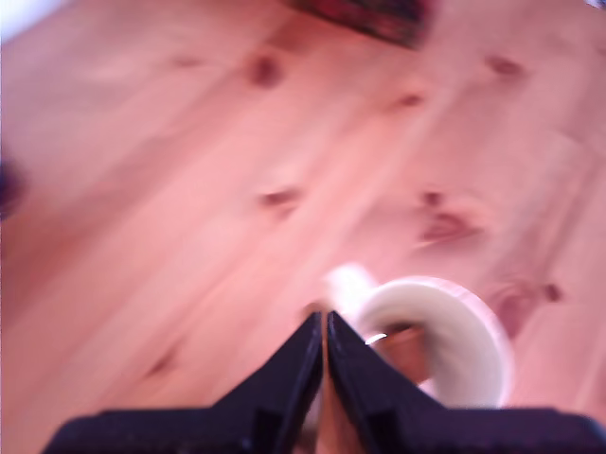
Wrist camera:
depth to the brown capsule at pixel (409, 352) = 0.252 meters
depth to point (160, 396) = 0.271 meters
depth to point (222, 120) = 0.368 meters
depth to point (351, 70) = 0.401 meters
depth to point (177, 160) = 0.348 meters
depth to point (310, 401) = 0.093 meters
